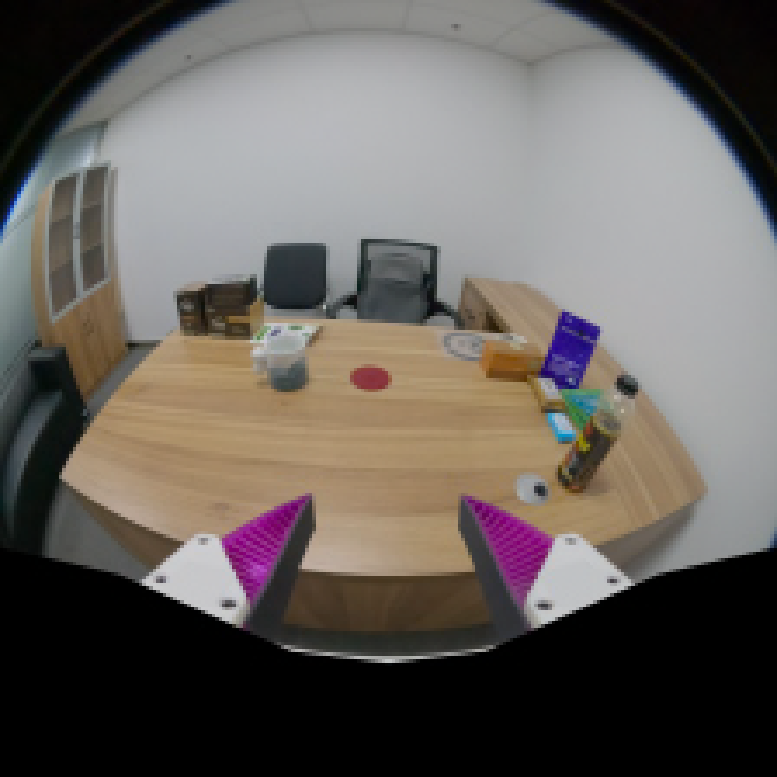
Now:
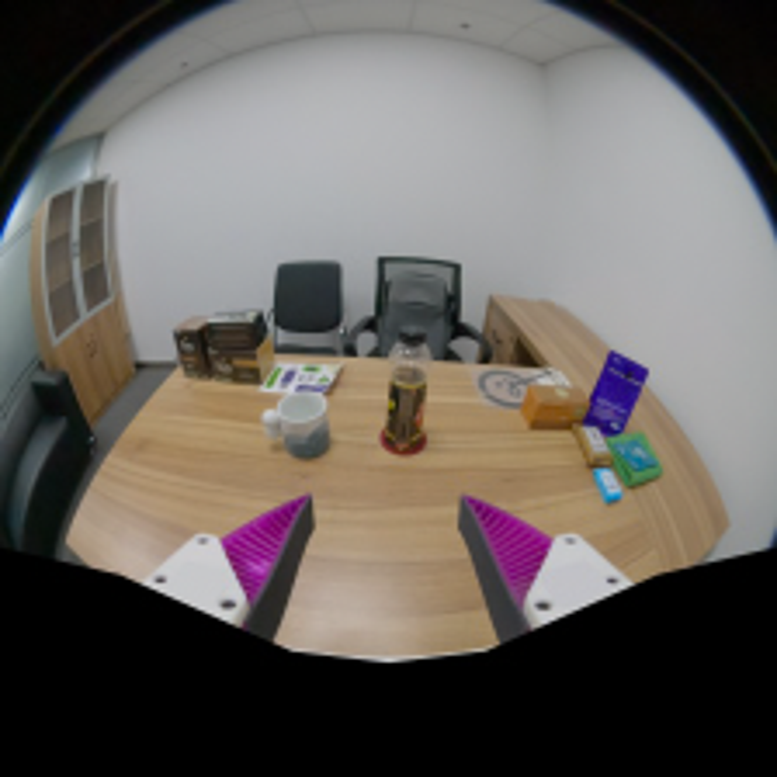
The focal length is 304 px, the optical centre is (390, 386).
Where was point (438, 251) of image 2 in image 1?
[417, 235]
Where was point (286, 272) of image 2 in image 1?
[275, 253]
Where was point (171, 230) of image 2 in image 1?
[168, 214]
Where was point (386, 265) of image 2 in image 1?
[369, 246]
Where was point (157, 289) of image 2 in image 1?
[152, 270]
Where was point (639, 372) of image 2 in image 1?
[592, 331]
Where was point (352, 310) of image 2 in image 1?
[335, 289]
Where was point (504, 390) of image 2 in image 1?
[467, 347]
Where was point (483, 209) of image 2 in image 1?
[463, 197]
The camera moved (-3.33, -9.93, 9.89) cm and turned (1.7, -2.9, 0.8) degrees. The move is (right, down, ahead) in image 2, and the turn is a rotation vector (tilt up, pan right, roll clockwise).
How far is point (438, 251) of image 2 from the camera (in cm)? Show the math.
Match in image 1: (417, 235)
Lens distortion: too large to triangulate
Depth ≈ 168.6 cm
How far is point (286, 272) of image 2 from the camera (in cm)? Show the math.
Match in image 1: (275, 253)
Lens distortion: too large to triangulate
Depth ≈ 151.2 cm
